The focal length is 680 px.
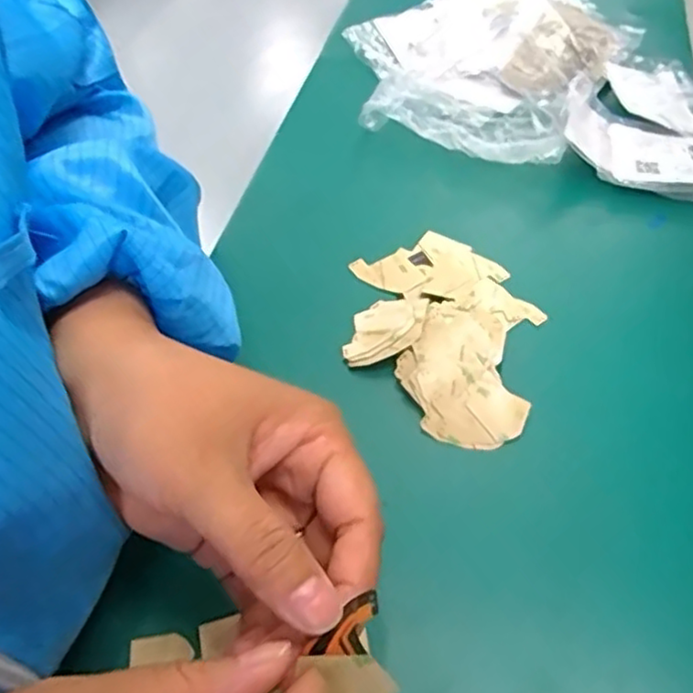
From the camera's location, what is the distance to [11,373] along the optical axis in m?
0.205

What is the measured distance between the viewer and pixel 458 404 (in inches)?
13.00

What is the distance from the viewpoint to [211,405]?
0.231 meters

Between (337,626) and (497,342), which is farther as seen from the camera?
(497,342)

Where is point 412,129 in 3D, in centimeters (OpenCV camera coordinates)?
(4.5, -14.6, 45.0)

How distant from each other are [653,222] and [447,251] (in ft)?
0.429

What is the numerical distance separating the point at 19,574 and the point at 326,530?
9.2cm

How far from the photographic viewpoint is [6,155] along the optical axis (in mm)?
235

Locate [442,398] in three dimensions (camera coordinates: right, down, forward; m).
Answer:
(0.047, 0.025, 0.331)

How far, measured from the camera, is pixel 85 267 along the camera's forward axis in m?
0.251

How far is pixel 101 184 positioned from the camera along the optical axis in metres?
0.316

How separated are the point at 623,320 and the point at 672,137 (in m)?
0.161

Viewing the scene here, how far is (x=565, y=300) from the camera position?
374 millimetres

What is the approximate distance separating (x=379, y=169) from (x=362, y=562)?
11.96 inches

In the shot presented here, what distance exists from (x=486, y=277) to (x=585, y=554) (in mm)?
157

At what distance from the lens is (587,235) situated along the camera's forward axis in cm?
40.7

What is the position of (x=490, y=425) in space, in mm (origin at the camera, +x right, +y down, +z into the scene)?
(69, 37, 326)

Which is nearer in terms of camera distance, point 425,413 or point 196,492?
point 196,492

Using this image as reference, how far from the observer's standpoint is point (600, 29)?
19.46 inches

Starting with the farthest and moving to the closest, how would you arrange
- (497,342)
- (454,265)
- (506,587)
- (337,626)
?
(454,265)
(497,342)
(506,587)
(337,626)

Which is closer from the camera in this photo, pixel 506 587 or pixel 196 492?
pixel 196 492

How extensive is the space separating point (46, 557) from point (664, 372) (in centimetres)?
28.5

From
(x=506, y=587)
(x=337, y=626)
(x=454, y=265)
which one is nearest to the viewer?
(x=337, y=626)
